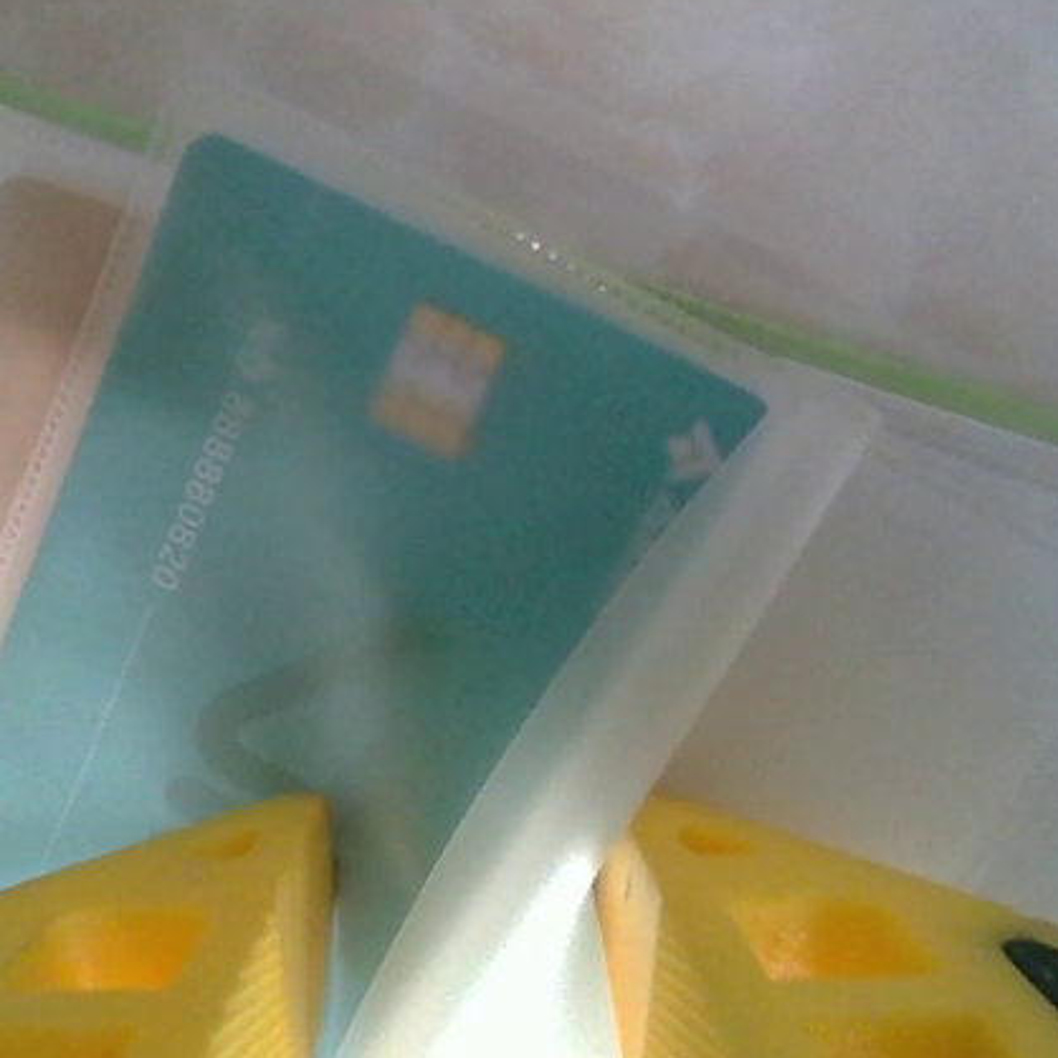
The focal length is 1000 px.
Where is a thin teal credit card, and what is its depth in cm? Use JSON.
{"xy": [373, 469], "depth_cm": 8.6}
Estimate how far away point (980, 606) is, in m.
0.09
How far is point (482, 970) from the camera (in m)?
0.09
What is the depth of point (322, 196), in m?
0.09
